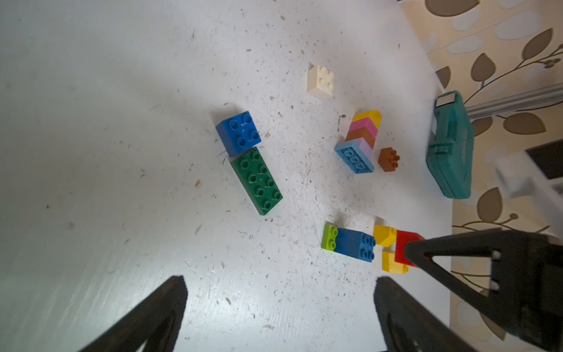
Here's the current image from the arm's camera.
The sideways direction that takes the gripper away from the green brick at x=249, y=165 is right.
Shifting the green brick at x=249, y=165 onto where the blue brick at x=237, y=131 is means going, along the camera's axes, 0.9 centimetres to the left, 3.0 centimetres up and 1.2 centimetres back.
